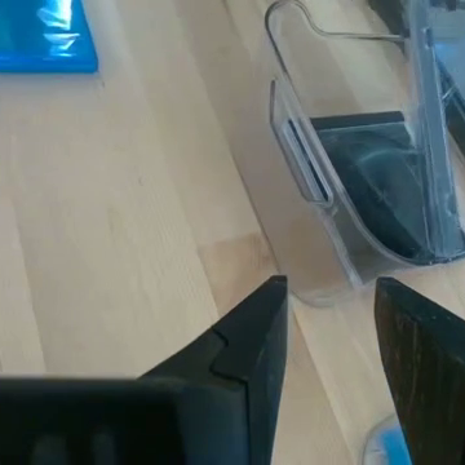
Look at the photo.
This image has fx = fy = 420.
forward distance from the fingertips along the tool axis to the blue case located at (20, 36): 0.203 m
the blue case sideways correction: 0.189 m left
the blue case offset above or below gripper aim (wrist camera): 0.081 m up
